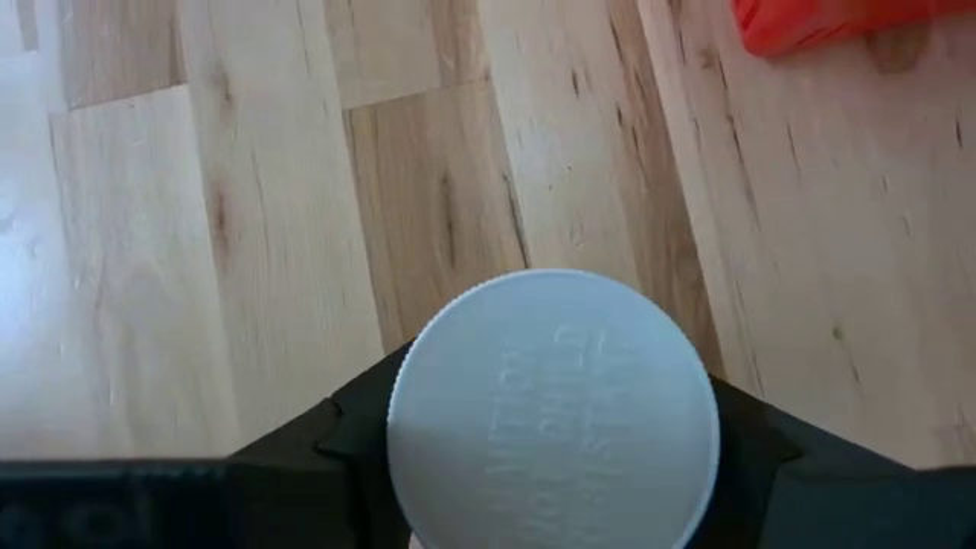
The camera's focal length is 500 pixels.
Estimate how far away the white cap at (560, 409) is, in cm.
6.8
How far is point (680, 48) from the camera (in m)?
0.135
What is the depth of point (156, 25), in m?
0.146
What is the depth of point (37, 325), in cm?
14.1
